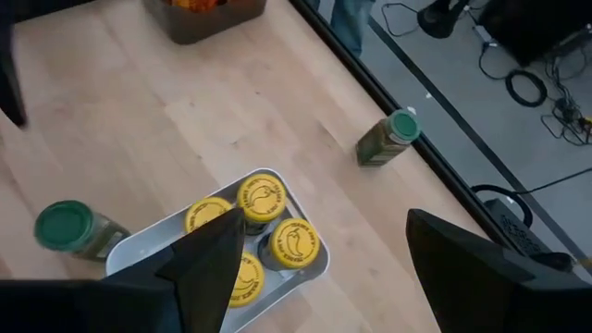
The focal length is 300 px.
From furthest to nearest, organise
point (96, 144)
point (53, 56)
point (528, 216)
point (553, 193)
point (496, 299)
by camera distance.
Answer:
point (553, 193) > point (528, 216) > point (53, 56) > point (96, 144) > point (496, 299)

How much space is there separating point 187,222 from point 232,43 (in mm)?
333

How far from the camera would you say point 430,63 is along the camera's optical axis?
5.863 ft

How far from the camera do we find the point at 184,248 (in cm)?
7.3

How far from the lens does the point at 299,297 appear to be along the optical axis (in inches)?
15.20

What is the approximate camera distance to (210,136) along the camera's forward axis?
42.9 centimetres

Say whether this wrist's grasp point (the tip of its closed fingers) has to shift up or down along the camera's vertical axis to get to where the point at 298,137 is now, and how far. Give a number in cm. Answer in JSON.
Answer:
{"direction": "up", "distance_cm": 6.7}

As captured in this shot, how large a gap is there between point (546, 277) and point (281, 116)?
1.404 feet

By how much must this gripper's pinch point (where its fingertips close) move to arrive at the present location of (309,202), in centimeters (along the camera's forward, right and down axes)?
(32.4, 0.6, 2.9)

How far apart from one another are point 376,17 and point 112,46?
1.73 meters

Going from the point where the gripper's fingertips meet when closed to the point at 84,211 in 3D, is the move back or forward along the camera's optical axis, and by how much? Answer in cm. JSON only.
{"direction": "forward", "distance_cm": 15.4}

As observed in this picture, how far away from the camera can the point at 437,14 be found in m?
1.84

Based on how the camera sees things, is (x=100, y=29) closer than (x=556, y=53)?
Yes

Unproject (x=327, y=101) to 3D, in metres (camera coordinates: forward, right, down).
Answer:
(0.499, 0.050, -0.113)

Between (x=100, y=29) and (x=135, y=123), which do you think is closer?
(x=135, y=123)

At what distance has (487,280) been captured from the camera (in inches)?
2.62

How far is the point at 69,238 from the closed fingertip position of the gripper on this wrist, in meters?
0.25

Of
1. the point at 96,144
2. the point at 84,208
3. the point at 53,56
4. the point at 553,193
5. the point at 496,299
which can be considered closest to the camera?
the point at 496,299

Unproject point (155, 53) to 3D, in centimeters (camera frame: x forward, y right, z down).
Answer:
(45.3, -21.6, -17.6)

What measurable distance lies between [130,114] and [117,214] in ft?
0.46

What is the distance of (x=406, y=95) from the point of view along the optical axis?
5.419 ft

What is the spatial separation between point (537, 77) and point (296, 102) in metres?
2.21

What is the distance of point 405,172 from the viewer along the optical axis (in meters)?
0.49

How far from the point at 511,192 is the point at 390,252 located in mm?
1106

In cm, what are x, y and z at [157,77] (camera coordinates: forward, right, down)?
(43.9, -20.6, -13.5)

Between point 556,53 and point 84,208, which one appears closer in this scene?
point 84,208

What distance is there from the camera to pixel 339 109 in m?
0.50
